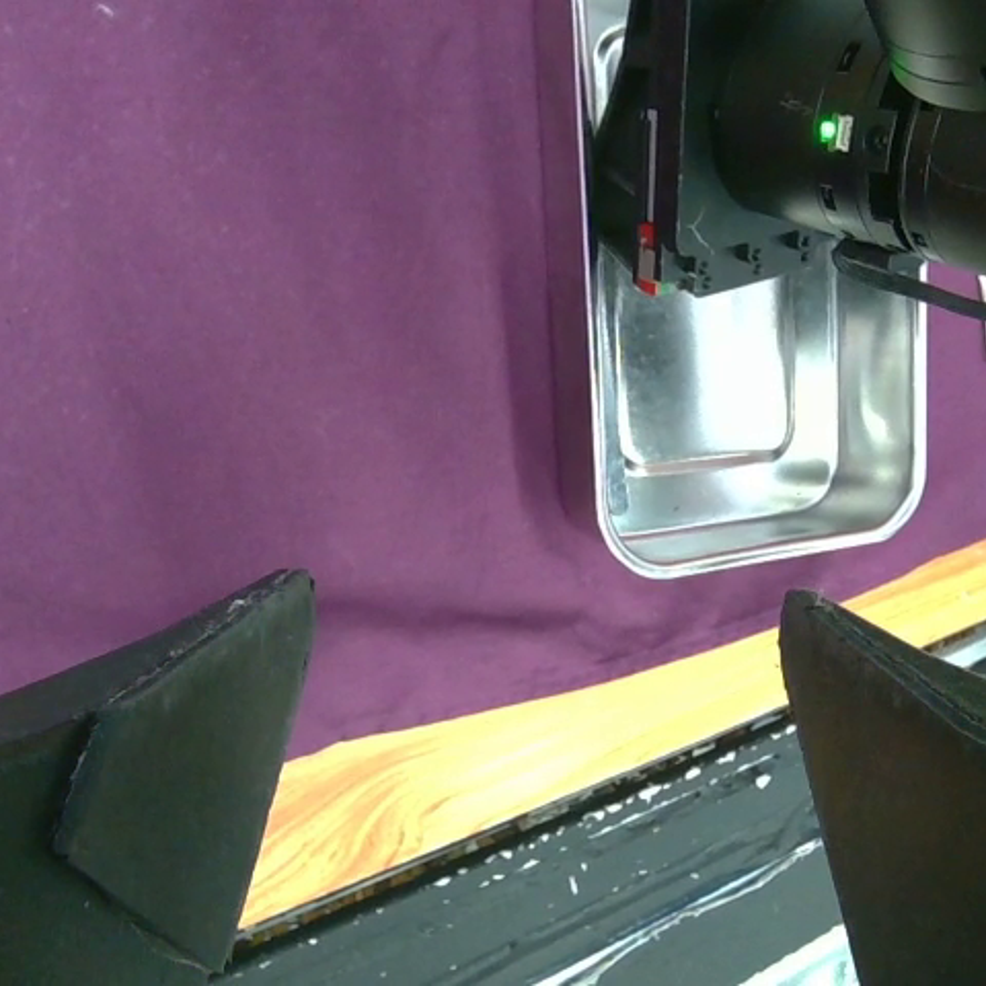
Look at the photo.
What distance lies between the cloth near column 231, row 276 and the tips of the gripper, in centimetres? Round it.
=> 17
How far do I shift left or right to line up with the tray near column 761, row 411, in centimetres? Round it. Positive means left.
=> -9
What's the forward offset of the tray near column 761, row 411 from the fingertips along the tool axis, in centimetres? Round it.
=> 18
